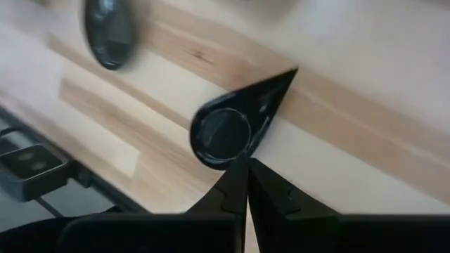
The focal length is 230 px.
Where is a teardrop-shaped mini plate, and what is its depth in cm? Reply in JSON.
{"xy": [232, 120], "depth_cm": 15.3}
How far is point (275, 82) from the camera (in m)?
0.147
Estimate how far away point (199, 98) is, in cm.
17.9
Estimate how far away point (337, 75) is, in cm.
14.1
